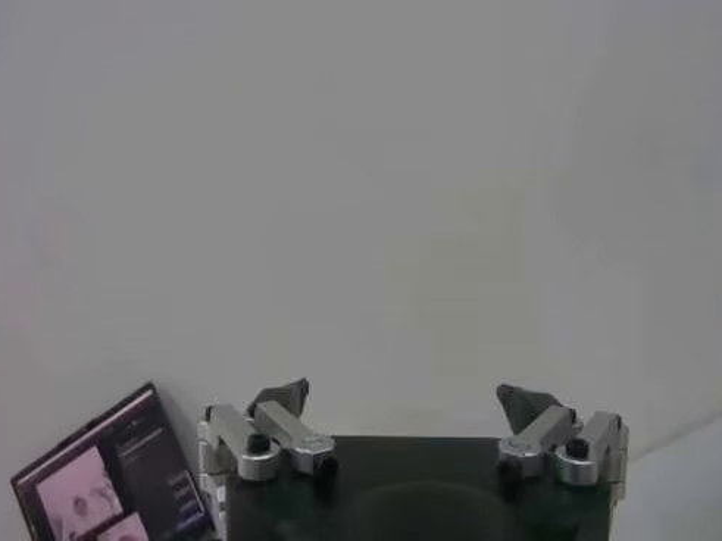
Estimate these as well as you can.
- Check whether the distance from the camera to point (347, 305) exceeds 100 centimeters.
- No
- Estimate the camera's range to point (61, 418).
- About 87 centimeters
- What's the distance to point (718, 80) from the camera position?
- About 54 centimeters
